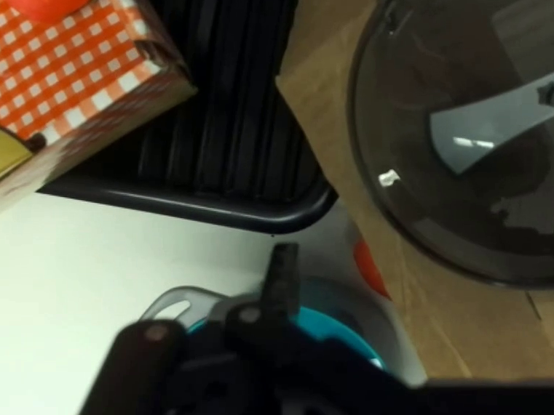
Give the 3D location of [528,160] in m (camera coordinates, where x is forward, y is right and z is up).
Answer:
(0.157, 0.077, 0.014)

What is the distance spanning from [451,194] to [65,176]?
215mm

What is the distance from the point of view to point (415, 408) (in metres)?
0.080

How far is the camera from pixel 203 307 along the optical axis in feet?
0.760

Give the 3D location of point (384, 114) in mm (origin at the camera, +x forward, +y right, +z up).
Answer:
(161, 33, 29)

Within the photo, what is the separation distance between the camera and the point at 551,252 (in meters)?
0.157

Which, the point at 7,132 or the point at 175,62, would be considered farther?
the point at 175,62

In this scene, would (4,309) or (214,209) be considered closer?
(214,209)

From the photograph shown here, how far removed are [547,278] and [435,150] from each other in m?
0.052

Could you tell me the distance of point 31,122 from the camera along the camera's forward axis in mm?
289

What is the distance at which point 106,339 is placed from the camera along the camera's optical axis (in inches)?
12.68

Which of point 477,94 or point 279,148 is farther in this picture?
point 279,148

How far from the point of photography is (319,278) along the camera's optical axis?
0.289m

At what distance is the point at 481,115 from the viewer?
157 mm

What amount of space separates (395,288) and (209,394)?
0.110 metres

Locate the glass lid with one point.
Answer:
(539, 107)

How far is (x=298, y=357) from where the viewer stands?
0.096m

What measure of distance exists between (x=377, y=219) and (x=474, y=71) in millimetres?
68
